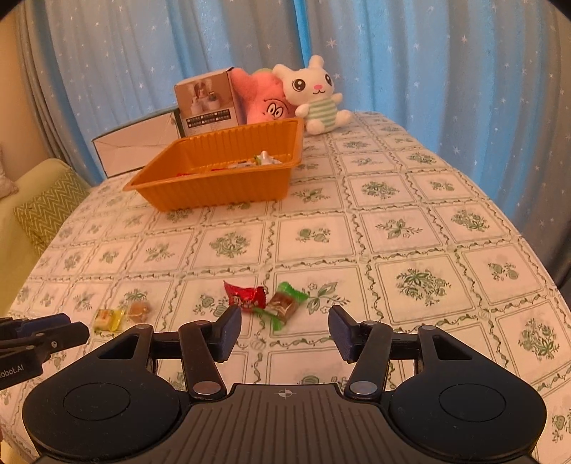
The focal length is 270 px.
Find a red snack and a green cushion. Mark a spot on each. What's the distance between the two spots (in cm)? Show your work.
Red snack: at (248, 298), depth ~ 22.4 cm
Green cushion: at (68, 192), depth ~ 97.5 cm
Gap in the image plane ~ 108.4 cm
Depth gap = 97.5 - 22.4 = 75.1 cm
Distance = sqrt(gap in the image plane**2 + depth gap**2) = sqrt(108.4**2 + 75.1**2) = 131.9 cm
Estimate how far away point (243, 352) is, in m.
0.21
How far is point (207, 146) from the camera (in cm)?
49.4
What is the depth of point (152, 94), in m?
0.82
